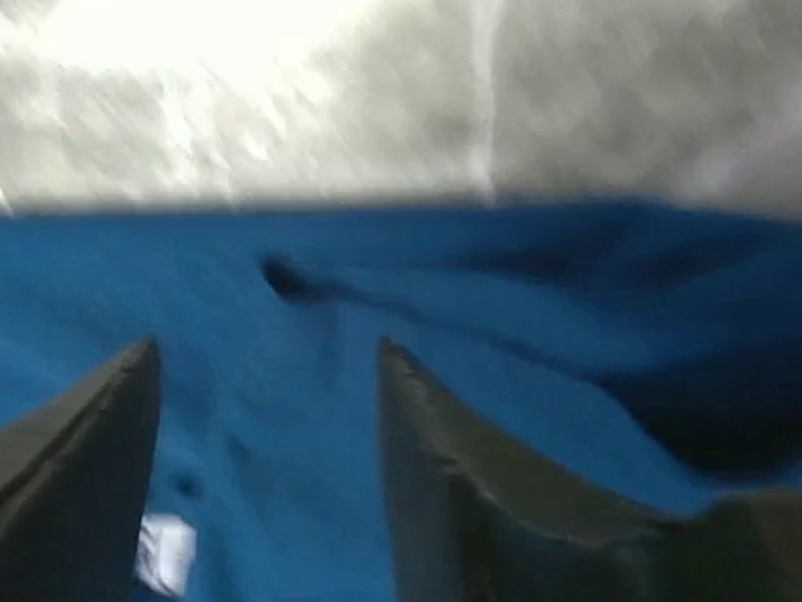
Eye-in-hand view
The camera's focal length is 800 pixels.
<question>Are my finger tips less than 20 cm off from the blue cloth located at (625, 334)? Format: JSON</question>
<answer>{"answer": true}</answer>
